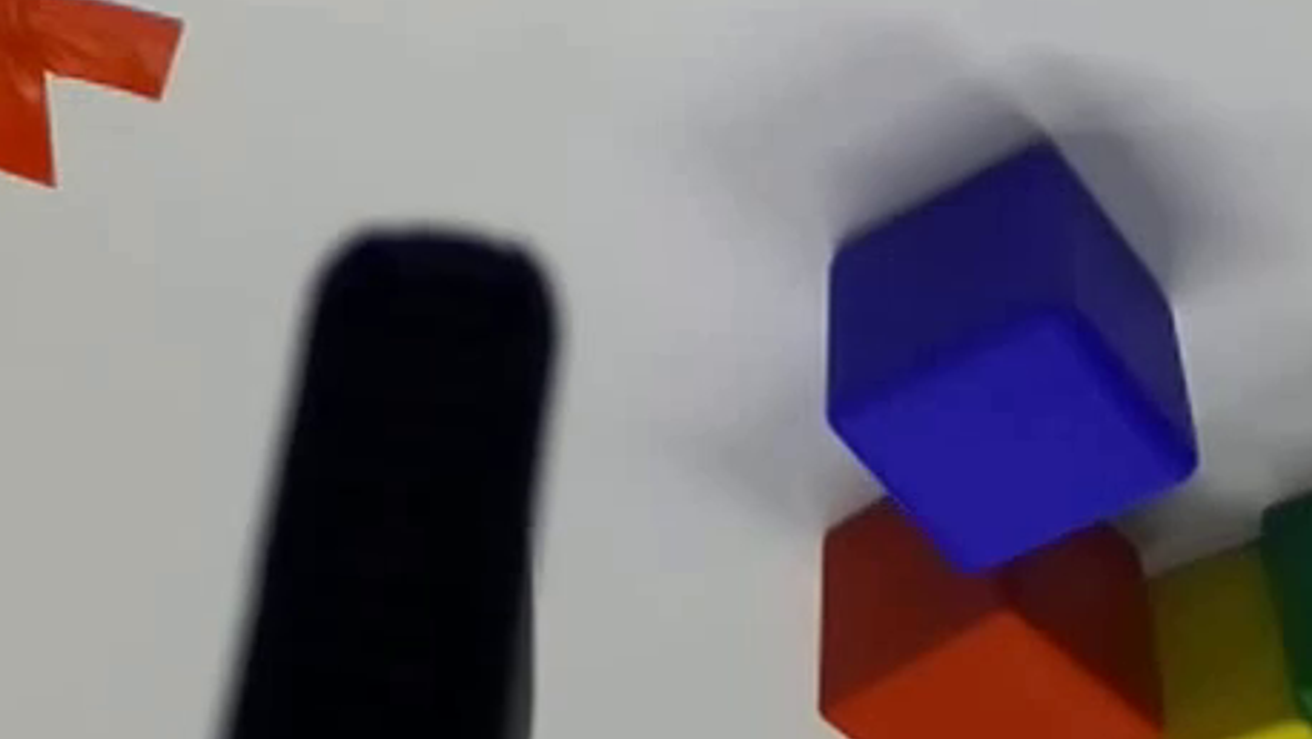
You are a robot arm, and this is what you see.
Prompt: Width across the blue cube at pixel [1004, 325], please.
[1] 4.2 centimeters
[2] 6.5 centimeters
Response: 2

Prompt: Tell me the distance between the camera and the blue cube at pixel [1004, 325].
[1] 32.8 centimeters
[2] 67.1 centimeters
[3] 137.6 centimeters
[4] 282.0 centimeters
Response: 1

